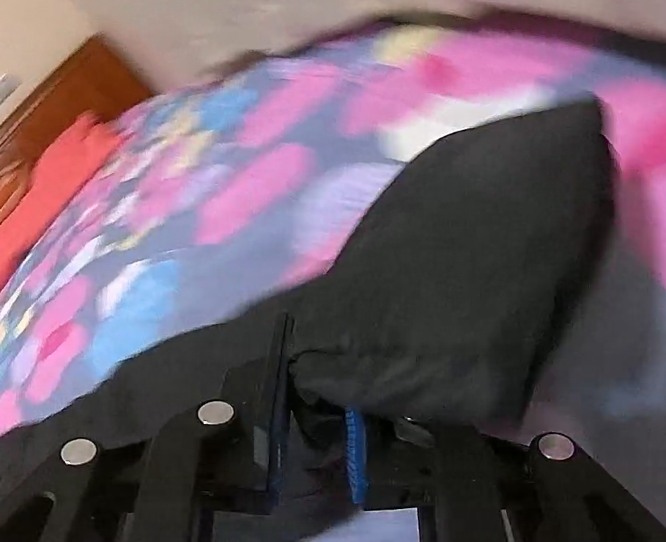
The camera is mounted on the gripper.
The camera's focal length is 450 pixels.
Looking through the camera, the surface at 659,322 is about 14.4 cm away.
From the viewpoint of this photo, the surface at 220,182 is 48.6 cm away.
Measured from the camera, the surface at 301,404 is 9.3 cm away.
